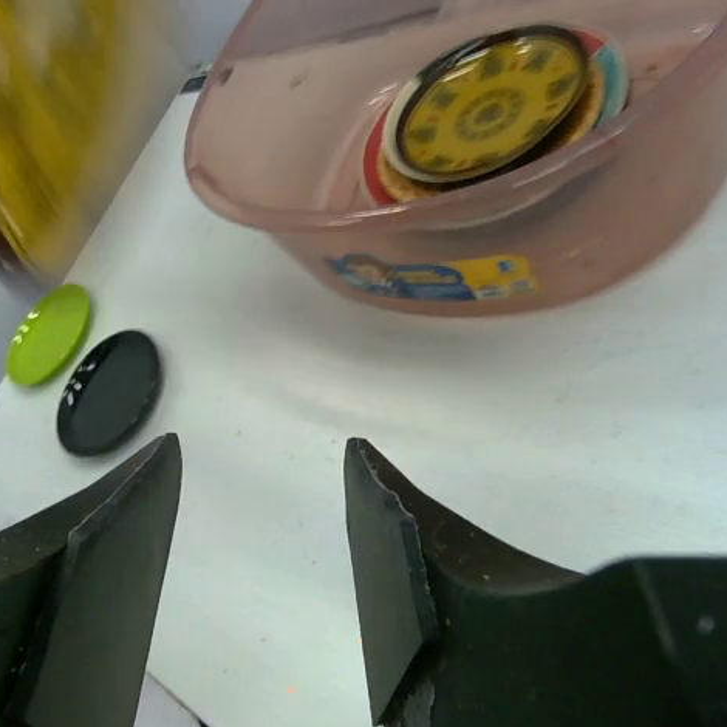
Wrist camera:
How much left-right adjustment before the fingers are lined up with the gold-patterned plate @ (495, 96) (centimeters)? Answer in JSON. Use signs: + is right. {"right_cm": 16.7}
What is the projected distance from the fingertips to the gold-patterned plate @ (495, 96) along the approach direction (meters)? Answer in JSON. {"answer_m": 0.392}
